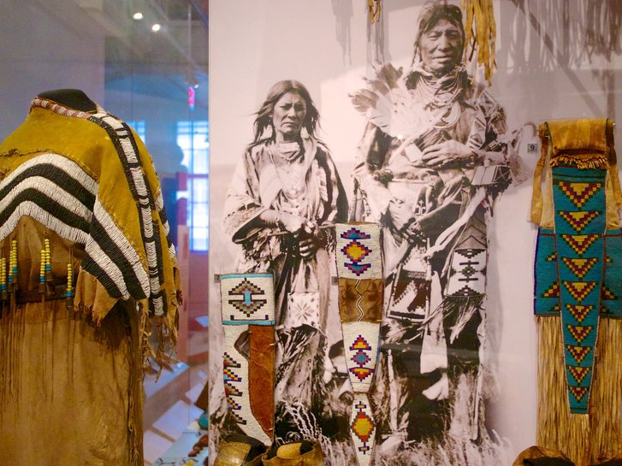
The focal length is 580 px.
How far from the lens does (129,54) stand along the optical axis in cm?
260

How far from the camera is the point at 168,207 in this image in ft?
8.63

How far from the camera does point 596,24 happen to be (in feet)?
7.10

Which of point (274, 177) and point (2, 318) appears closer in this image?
point (2, 318)

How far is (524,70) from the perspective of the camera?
2.20 m

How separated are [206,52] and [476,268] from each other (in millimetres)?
1629

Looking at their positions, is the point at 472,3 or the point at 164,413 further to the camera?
the point at 164,413

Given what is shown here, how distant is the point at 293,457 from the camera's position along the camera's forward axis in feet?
7.20

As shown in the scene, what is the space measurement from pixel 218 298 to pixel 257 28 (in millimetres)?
1129

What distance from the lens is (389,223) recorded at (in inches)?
90.1

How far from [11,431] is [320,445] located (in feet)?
3.64

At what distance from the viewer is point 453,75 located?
2.25m

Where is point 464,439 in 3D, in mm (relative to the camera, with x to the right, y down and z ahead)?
(603, 814, 2254)

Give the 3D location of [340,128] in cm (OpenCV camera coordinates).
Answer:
(12, -42, 234)

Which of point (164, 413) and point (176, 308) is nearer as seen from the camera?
point (176, 308)

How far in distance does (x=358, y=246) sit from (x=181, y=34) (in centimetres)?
135

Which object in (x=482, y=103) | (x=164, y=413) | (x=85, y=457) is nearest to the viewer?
(x=85, y=457)

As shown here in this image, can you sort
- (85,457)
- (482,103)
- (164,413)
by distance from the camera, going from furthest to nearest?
(164,413), (482,103), (85,457)

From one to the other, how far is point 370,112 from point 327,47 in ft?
1.07

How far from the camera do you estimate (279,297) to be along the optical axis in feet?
7.84

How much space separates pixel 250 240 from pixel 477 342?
100 centimetres

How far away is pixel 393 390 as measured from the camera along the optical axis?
2.30 meters

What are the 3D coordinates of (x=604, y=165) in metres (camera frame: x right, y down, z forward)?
(1.09, -0.25, 2.09)
